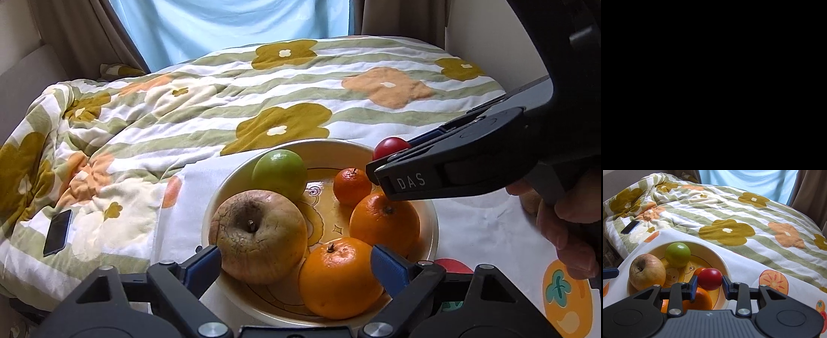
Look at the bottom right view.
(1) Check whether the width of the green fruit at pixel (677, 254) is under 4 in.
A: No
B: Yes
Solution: B
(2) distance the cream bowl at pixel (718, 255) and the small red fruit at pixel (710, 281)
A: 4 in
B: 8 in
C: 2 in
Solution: A
